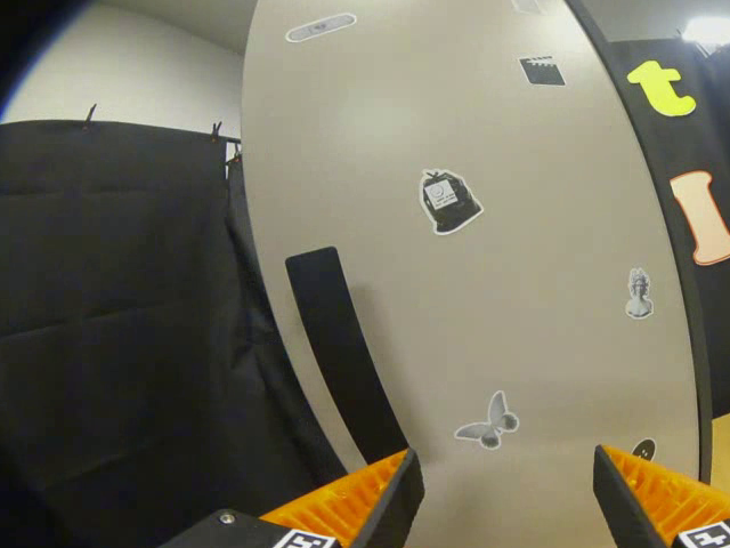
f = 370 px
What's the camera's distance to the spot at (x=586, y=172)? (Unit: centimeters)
24.3 cm
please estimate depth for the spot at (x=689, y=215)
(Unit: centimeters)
64.1 cm
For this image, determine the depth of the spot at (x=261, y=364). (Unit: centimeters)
98.0 cm
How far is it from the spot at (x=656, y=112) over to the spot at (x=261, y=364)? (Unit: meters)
1.327 m
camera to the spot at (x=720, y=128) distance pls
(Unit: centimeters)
60.2 cm
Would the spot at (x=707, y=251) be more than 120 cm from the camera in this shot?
no
